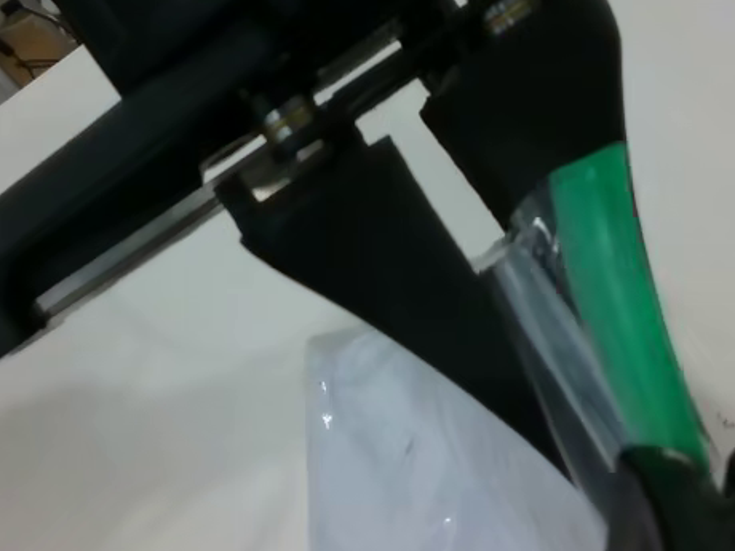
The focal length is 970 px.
In the actual world, the spot at pixel (x=250, y=540) is how far from the spot at pixel (x=26, y=494)?
14.1 centimetres
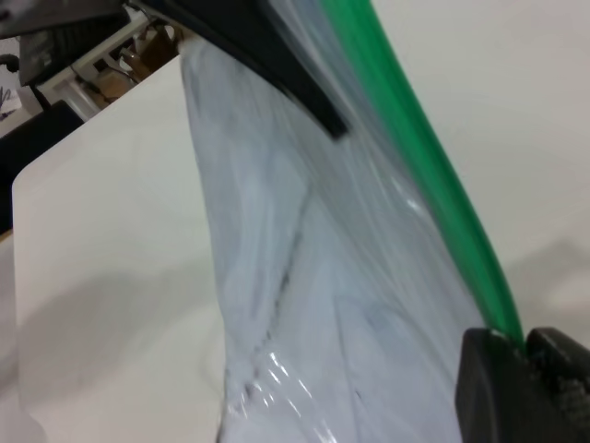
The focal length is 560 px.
In the actual world, the spot at pixel (x=229, y=377) is how far from the spot at pixel (x=505, y=233)?
19.4 centimetres
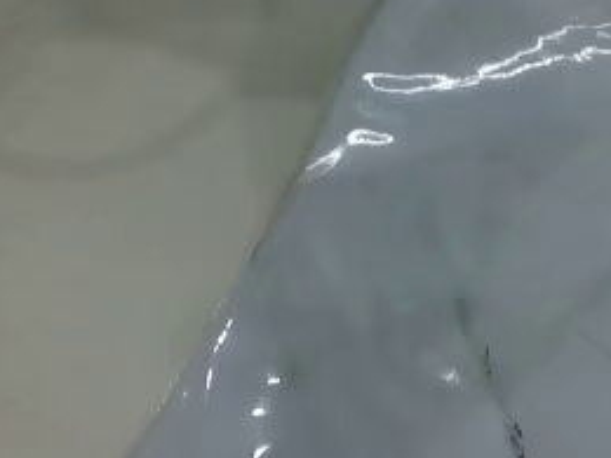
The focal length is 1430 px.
In the actual world, the spot at pixel (x=609, y=261) is how far from the spot at pixel (x=341, y=388)?
9.2 centimetres
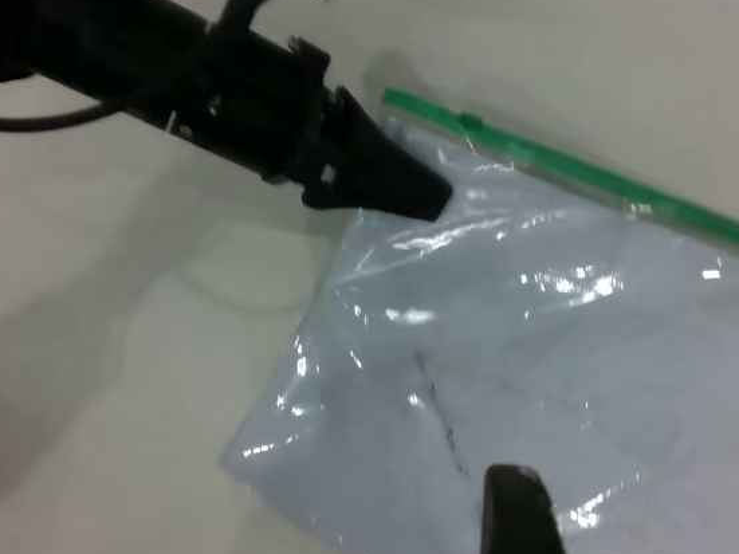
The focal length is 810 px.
In the actual world, the bag at (x=565, y=360) is how far from the spot at pixel (x=657, y=205)?
9.2 centimetres
